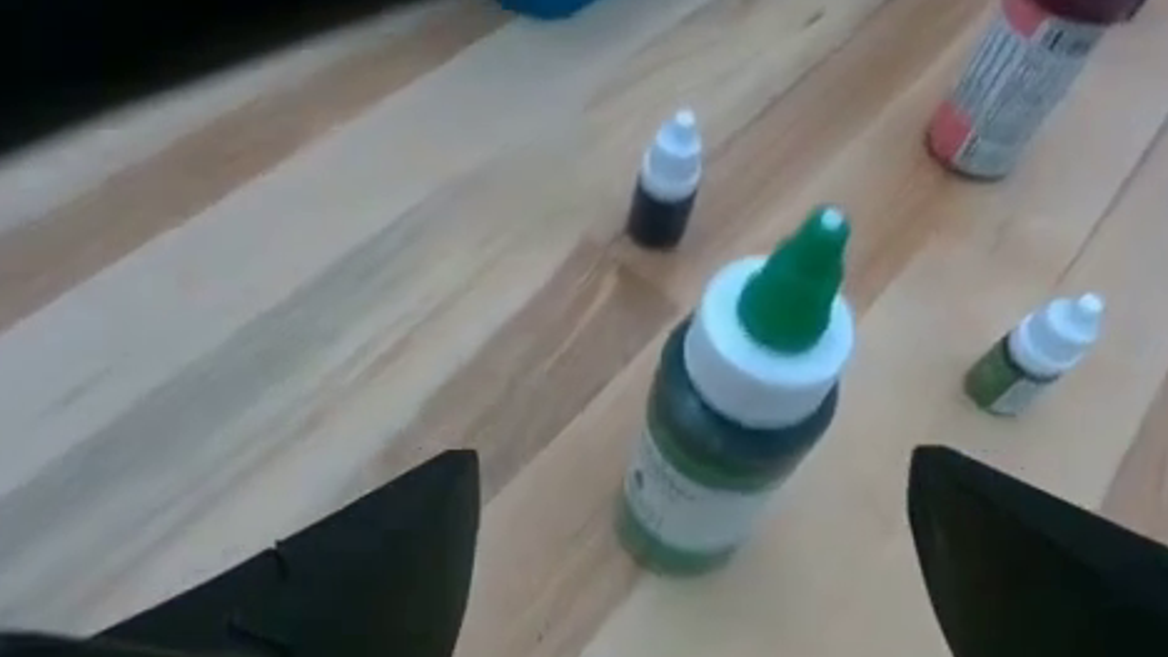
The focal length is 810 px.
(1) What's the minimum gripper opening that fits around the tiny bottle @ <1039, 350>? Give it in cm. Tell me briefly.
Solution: The width of the tiny bottle @ <1039, 350> is 1.8 centimetres.
